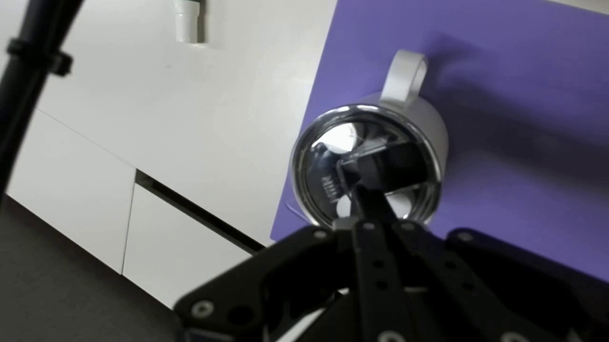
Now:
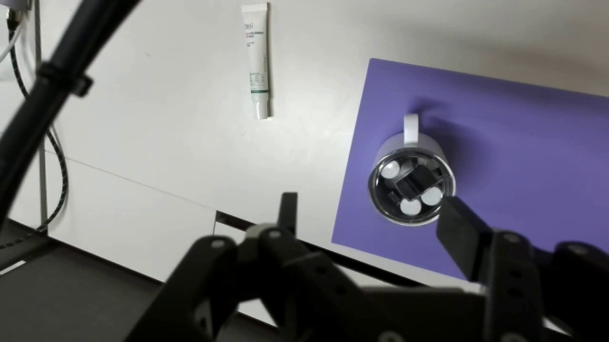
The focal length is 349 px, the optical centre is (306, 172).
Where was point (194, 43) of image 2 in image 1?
out of view
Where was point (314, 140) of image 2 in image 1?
[259, 87]
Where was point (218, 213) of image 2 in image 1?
[139, 172]
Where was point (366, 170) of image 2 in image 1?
hidden
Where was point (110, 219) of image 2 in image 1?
[25, 159]
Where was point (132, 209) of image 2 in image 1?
[47, 150]
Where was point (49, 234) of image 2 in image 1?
out of view
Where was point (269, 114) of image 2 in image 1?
[201, 38]
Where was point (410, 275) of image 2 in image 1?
hidden
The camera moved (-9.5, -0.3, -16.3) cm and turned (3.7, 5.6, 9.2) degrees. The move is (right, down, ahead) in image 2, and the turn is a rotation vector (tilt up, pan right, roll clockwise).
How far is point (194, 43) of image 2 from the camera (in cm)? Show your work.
Same point in image 1: out of view, so can't triangulate
Depth ~ 48.4 cm
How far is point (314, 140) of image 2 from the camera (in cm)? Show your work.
Same point in image 1: (259, 87)
Lens distortion: small
Without the rotation = (259, 87) rotated by (-3.7, -5.6, -9.2) degrees = (213, 120)
Parallax in x = 213 - 314 = -101 px
Pixels from centre = 213 - 306 = -93 px
Depth = (focal length * move right - pixels from centre * move ahead) / parallax = (349 * (-9.5) - (-93) * (-16.3)) / (-101) = (-3315.5 - 1515.9) / (-101) = -4831.4 / (-101) = 47.8 cm
